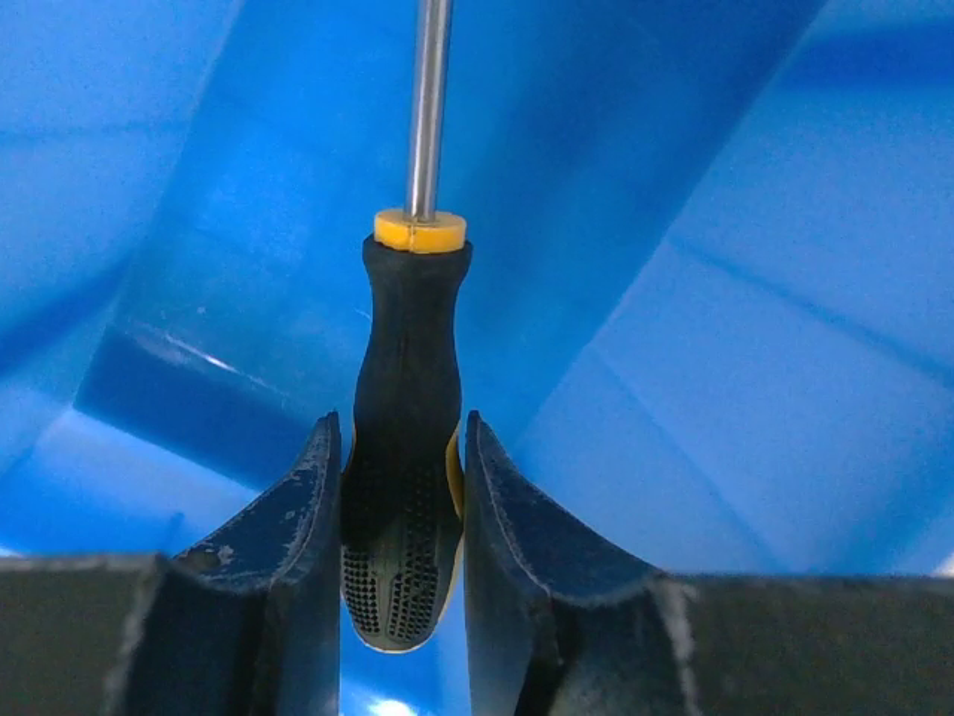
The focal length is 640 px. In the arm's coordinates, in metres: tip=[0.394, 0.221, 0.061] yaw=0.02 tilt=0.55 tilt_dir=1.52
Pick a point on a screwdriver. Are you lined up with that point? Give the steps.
Screwdriver: pixel (400, 481)
Spot straight below the gripper: (410, 431)
Error right in the picture ~ -0.003 m
Error up in the picture ~ 0.003 m
Picture right, in the arm's axes = (cos(yaw), sin(yaw)) = (cos(0.02), sin(0.02)) = (1.000, 0.020)
Picture up, in the arm's axes = (-sin(yaw), cos(yaw)) = (-0.020, 1.000)
Move = error right * picture right + error up * picture up = -0.003 * (1.000, 0.020) + 0.003 * (-0.020, 1.000) = (-0.003, 0.003) m
New position = tip + move = (0.394, 0.221) + (-0.003, 0.003) = (0.391, 0.224) m
Distance to move = sqrt((-0.003)**2 + 0.003**2) = 0.004 m
Lined up (within 0.02 m)? 0.004 < 0.02, so yes
